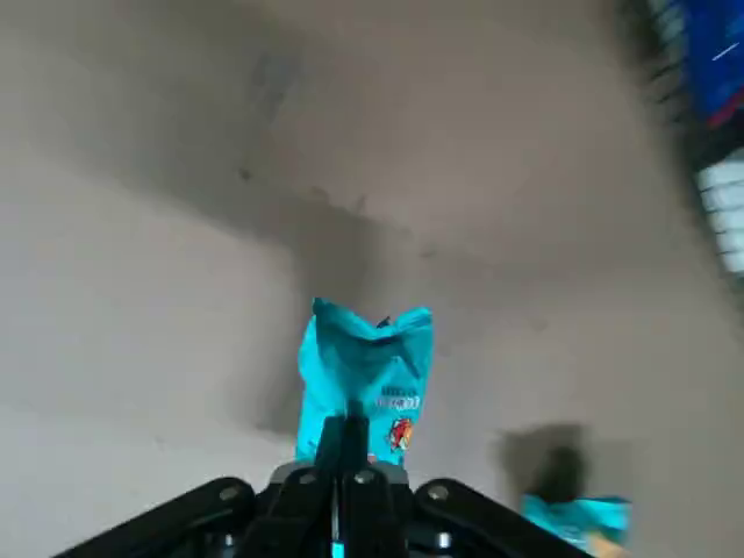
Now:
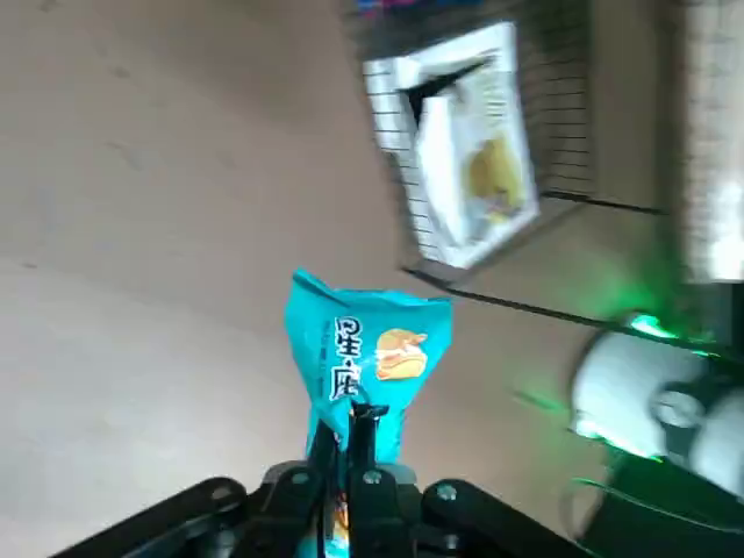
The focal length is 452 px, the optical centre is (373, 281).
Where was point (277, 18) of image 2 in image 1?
[582, 147]
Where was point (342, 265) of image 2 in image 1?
[689, 424]
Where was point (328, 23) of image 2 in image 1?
[638, 136]
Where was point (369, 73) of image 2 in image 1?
[713, 182]
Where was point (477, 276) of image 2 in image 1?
out of view
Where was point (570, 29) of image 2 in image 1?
out of view
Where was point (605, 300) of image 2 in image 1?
out of view
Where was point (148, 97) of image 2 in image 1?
[458, 272]
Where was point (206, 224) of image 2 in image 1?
[527, 403]
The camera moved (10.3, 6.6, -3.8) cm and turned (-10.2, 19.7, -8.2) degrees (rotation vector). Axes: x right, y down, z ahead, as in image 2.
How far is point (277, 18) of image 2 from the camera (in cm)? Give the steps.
Same point in image 1: (582, 147)
Lens distortion: small
Corrected for the turn = (582, 147) rotated by (10.2, -19.7, 8.2) degrees = (442, 92)
Shift in x = 442 - 277 = 165 px
Pixels from centre = 442 - 373 = 69 px
Depth = (focal length * move right - pixels from centre * move ahead) / shift = (452 * 10.3 - 69 * (-3.8)) / 165 = (4655.6 - (-262.2)) / 165 = 4917.8 / 165 = 29.8 cm
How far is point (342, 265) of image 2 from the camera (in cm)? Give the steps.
Same point in image 1: (689, 424)
Lens distortion: small
Corrected for the turn = (689, 424) rotated by (10.2, -19.7, 8.2) degrees = (476, 351)
Shift in x = 476 - 342 = 134 px
Pixels from centre = 476 - 373 = 103 px
Depth = (focal length * move right - pixels from centre * move ahead) / shift = (452 * 10.3 - 103 * (-3.8)) / 134 = (4655.6 - (-391.4)) / 134 = 5047 / 134 = 37.7 cm
